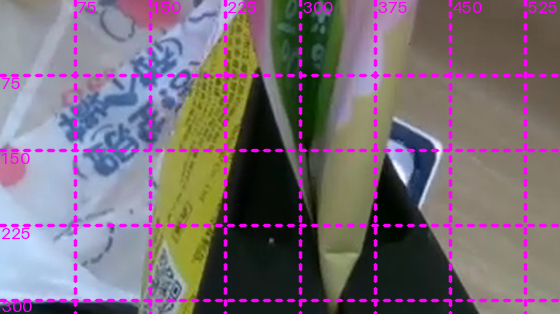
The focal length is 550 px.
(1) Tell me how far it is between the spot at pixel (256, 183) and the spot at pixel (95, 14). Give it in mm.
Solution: 337 mm
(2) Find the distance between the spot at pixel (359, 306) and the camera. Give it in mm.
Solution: 72 mm
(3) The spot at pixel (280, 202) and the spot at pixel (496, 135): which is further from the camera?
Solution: The spot at pixel (496, 135)
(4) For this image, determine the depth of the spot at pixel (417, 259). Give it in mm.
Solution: 78 mm
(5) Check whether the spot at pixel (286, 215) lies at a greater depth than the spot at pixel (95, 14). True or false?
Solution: False
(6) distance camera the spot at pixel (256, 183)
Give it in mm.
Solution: 87 mm
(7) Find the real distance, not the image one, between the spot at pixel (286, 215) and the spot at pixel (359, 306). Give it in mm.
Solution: 17 mm
